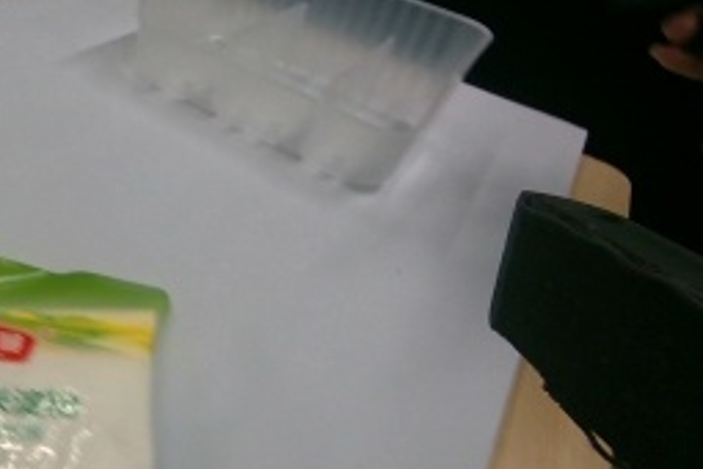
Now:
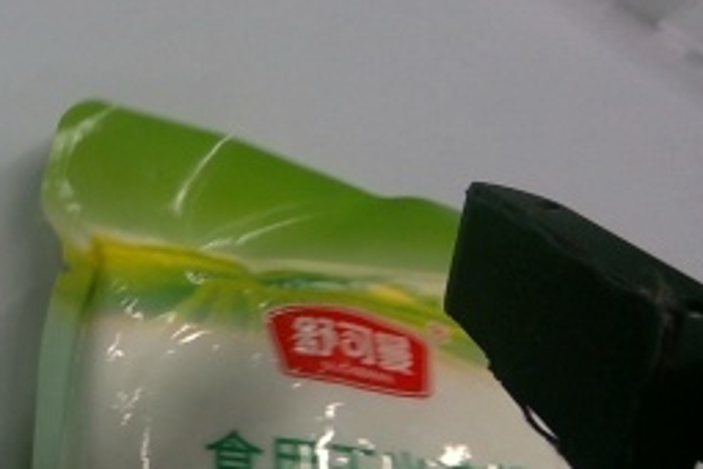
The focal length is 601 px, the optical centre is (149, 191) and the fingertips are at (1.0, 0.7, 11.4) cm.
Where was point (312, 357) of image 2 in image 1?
out of view
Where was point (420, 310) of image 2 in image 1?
[37, 321]
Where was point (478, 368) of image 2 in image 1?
[67, 349]
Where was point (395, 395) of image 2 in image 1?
[3, 362]
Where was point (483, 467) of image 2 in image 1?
[46, 392]
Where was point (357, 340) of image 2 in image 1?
out of view
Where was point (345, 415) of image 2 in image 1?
out of view
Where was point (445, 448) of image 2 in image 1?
[24, 384]
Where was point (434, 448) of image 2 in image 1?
[17, 384]
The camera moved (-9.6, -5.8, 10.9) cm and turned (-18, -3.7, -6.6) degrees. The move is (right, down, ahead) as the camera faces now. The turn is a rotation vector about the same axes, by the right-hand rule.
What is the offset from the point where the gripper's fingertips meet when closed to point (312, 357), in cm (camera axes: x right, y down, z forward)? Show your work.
Match in image 1: out of view, so can't triangulate
Depth ≈ 12.7 cm
Right of the camera = (x − centre x) × depth / focal length = (312 − 149) × 12.7 / 601 = 3.4 cm
Down from the camera = (y − centre y) × depth / focal length = (357 − 191) × 12.7 / 601 = 3.5 cm
From the fingertips = (right, down, depth) − fingertips = (3.4, 3.5, 12.7) − (1.0, 0.7, 11.4) = (2.4, 2.8, 1.3) cm
Would closing now pinch that exact spot? no
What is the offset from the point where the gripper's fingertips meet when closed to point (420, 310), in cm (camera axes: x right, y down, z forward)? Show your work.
Match in image 1: (37, 321)
Lens distortion: small
Without the rotation = (37, 321) rotated by (18, 3.7, 6.6) degrees = (75, 119)
Disparity in x = 75 − 420 = -345 px
Pixels from centre = 75 − 149 = -74 px
Depth = (focal length × move right − pixels from centre × move ahead) / disparity = (601 × (-9.6) − (-74) × 10.9) / (-345) = (-5769.6 − (-806.6)) / (-345) = -4963 / (-345) = 14.4 cm
Right of the camera = (x − centre x) × depth / focal length = (420 − 149) × 14.4 / 601 = 6.5 cm
Down from the camera = (y − centre y) × depth / focal length = (310 − 191) × 14.4 / 601 = 2.9 cm
From the fingertips = (right, down, depth) − fingertips = (6.5, 2.9, 14.4) − (1.0, 0.7, 11.4) = (5.5, 2.2, 3.0) cm
Would closing now pinch that exact spot? no
